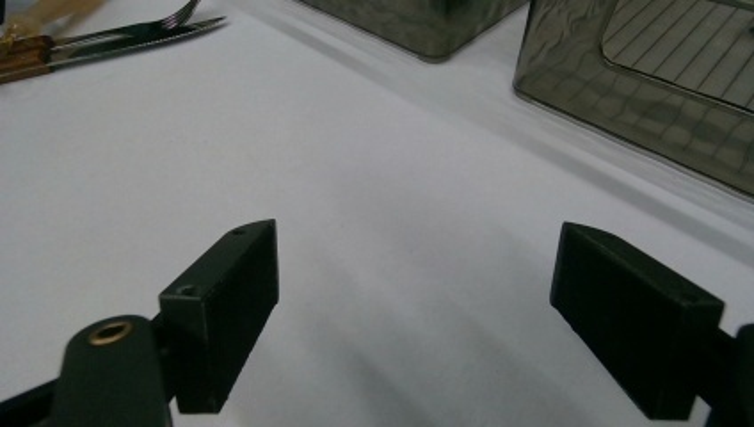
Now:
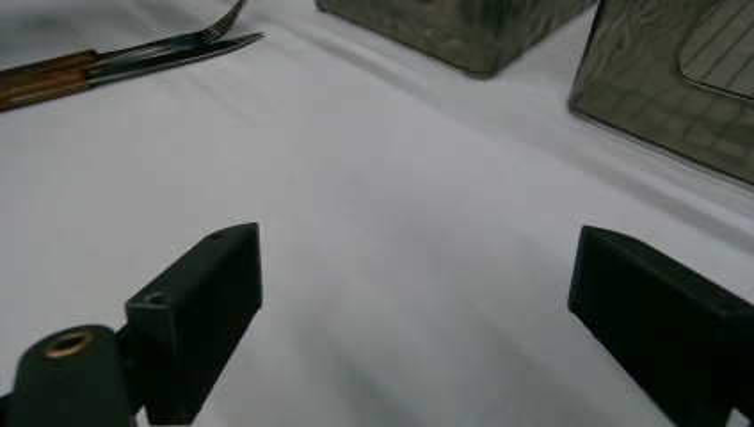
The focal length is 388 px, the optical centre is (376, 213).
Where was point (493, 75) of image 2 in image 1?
[446, 59]
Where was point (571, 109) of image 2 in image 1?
[516, 91]
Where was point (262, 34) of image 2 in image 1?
[225, 19]
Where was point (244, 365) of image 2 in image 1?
hidden
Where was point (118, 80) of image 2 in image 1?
[78, 64]
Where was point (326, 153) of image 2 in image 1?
[285, 134]
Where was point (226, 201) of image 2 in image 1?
[188, 181]
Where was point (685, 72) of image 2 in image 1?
[608, 54]
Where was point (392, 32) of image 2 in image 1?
[351, 18]
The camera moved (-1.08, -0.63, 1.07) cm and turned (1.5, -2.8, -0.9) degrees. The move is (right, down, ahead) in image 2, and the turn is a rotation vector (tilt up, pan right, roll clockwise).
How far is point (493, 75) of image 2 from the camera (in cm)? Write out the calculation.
Match in image 1: (446, 59)
Lens distortion: small
With the camera's turn undone = (446, 59) rotated by (-1.5, 2.8, 0.9) degrees = (467, 70)
Shift in x = 467 − 493 = -26 px
Pixels from centre = 467 − 376 = 91 px
Depth = (focal length × move right − pixels from centre × move ahead) ÷ shift = (388 × (-1.08) − 91 × 1.07) ÷ (-26) = (-419.04 − 97.37) ÷ (-26) = -516.41 ÷ (-26) = 19.9 cm
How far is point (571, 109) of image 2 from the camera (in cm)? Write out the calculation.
Match in image 1: (516, 91)
Lens distortion: small
With the camera's turn undone = (516, 91) rotated by (-1.5, 2.8, 0.9) degrees = (538, 102)
Shift in x = 538 − 571 = -33 px
Pixels from centre = 538 − 376 = 162 px
Depth = (focal length × move right − pixels from centre × move ahead) ÷ shift = (388 × (-1.08) − 162 × 1.07) ÷ (-33) = (-419.04 − 173.34) ÷ (-33) = -592.38 ÷ (-33) = 18.0 cm
